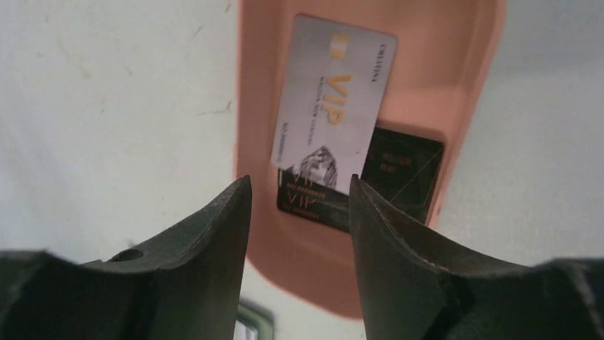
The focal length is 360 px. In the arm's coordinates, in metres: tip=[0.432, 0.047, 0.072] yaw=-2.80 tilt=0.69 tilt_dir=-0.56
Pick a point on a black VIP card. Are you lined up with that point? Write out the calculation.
Black VIP card: pixel (403, 159)
Where the gripper would land, going straight down: (341, 147)
Offset right in the image ≈ 0.033 m
Offset up in the image ≈ -0.001 m
Image right, in the arm's axes = (cos(yaw), sin(yaw)) = (cos(-2.80), sin(-2.80)) = (-0.942, -0.335)
Image up, in the arm's axes = (-sin(yaw), cos(yaw)) = (0.335, -0.942)
Move = offset right × image right + offset up × image up = 0.033 × (-0.942, -0.335) + (-0.001) × (0.335, -0.942) = (-0.031, -0.010) m
New position = tip + move = (0.432, 0.047) + (-0.031, -0.010) = (0.401, 0.037) m
Distance to move = √((-0.031)² + (-0.010)²) = 0.033 m
Lined up (within 0.02 m)? 0.033 ≥ 0.02, so no
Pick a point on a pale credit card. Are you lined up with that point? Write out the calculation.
Pale credit card: pixel (340, 54)
Where the gripper would land, going straight down: (341, 147)
Offset right in the image ≈ -0.004 m
Offset up in the image ≈ 0.048 m
Image right, in the arm's axes = (cos(yaw), sin(yaw)) = (cos(-2.80), sin(-2.80)) = (-0.942, -0.335)
Image up, in the arm's axes = (-sin(yaw), cos(yaw)) = (0.335, -0.942)
Move = offset right × image right + offset up × image up = -0.004 × (-0.942, -0.335) + 0.048 × (0.335, -0.942) = (0.020, -0.044) m
New position = tip + move = (0.432, 0.047) + (0.020, -0.044) = (0.452, 0.003) m
Distance to move = √(0.020² + (-0.044)²) = 0.048 m
Lined up (within 0.02 m)? 0.048 ≥ 0.02, so no
